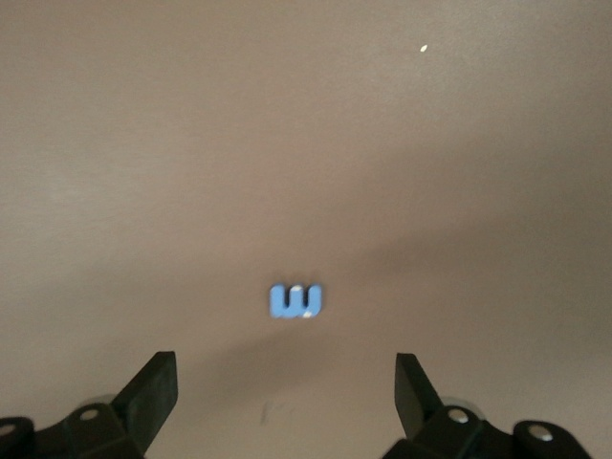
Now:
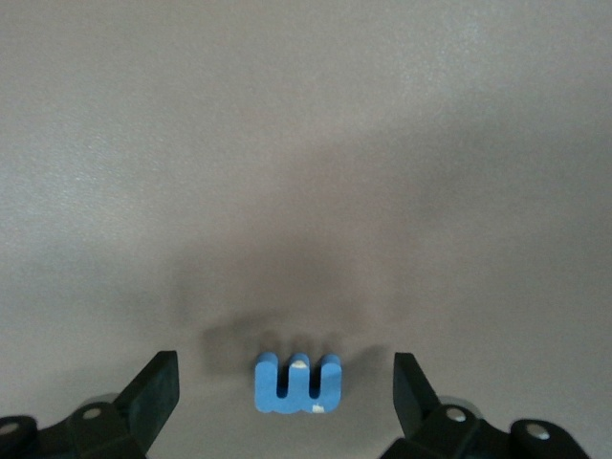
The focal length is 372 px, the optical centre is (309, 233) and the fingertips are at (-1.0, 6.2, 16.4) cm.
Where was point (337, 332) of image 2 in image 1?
[318, 270]
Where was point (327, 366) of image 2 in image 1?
[312, 288]
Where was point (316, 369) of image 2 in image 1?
[306, 291]
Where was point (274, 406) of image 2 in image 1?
[282, 313]
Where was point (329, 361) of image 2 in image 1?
[313, 286]
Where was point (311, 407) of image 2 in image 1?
[303, 314]
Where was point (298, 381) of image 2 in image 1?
[296, 299]
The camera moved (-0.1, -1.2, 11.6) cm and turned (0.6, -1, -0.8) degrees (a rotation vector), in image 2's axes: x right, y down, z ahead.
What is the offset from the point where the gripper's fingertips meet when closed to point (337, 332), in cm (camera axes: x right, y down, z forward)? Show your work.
Same point in image 1: (318, 270)
Lens distortion: small
Corrected for the turn = (318, 270) rotated by (-0.6, 1, 0.8) degrees = (324, 274)
Shift in y = 274 - 332 = -58 px
Pixels from centre = 274 - 233 = 41 px
Depth = (focal length * move down - pixels from centre * move ahead) / shift = (372 * (-1.2) - 41 * 11.6) / (-58) = (-446.4 - 475.6) / (-58) = -922 / (-58) = 15.9 cm
Right of the camera = (x - centre x) * depth / focal length = (337 - 309) * 15.9 / 372 = 1.2 cm
Down from the camera = (y - centre y) * depth / focal length = (332 - 233) * 15.9 / 372 = 4.2 cm
From the fingertips = (right, down, depth) - fingertips = (1.2, 4.2, 15.9) - (-1.0, 6.2, 16.4) = (2.2, -2.0, -0.5) cm
Between the fingers? no
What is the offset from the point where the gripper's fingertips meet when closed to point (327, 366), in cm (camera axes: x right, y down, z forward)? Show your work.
Same point in image 1: (312, 288)
Lens distortion: small
Corrected for the turn = (312, 288) rotated by (-0.6, 1, 0.8) degrees = (318, 292)
Shift in y = 292 - 366 = -74 px
Pixels from centre = 292 - 233 = 59 px
Depth = (focal length * move down - pixels from centre * move ahead) / shift = (372 * (-1.2) - 59 * 11.6) / (-74) = (-446.4 - 684.4) / (-74) = -1130.8 / (-74) = 15.3 cm
Right of the camera = (x - centre x) * depth / focal length = (327 - 309) * 15.3 / 372 = 0.7 cm
Down from the camera = (y - centre y) * depth / focal length = (366 - 233) * 15.3 / 372 = 5.5 cm
From the fingertips = (right, down, depth) - fingertips = (0.7, 5.5, 15.3) - (-1.0, 6.2, 16.4) = (1.7, -0.7, -1.1) cm
Between the fingers? yes
